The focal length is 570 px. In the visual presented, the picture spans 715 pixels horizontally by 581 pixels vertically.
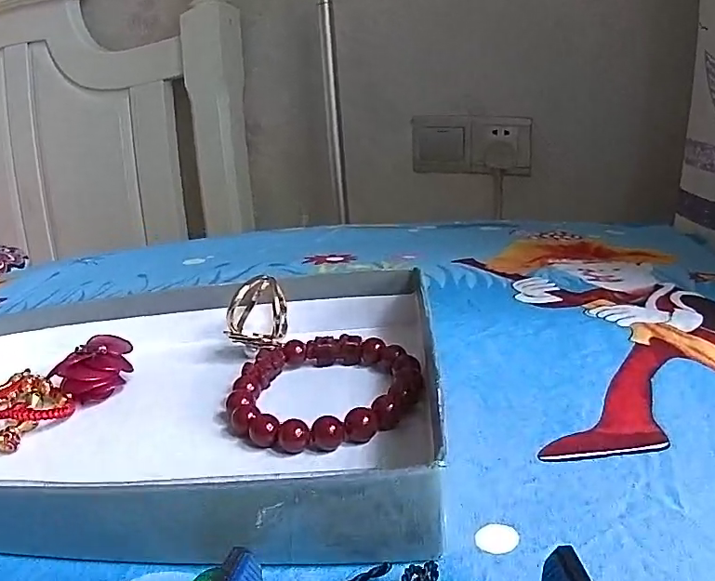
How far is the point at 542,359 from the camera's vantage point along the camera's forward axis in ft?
0.834

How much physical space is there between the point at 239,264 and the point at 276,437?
28.3 centimetres

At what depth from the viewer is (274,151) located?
35.66 inches

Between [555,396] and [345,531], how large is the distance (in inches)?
4.73

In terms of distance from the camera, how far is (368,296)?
29.3 centimetres

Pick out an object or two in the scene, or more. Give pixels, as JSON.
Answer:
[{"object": "red bead bracelet", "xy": [324, 396]}, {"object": "gold ring", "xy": [258, 312]}]

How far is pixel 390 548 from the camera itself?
13.8cm

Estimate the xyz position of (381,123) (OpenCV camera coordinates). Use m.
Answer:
(0.033, -0.256, 0.849)

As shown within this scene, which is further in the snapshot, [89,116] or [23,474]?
[89,116]

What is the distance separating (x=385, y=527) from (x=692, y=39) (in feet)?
2.773

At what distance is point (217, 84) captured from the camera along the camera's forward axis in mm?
825

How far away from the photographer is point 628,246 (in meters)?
0.461

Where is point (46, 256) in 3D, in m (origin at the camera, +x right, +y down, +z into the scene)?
(-0.618, -0.098, 1.035)

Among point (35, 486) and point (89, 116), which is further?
point (89, 116)

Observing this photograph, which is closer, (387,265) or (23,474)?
(23,474)

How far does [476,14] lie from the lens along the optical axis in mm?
765

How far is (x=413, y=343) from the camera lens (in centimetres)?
25.6

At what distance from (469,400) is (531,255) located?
0.760 feet
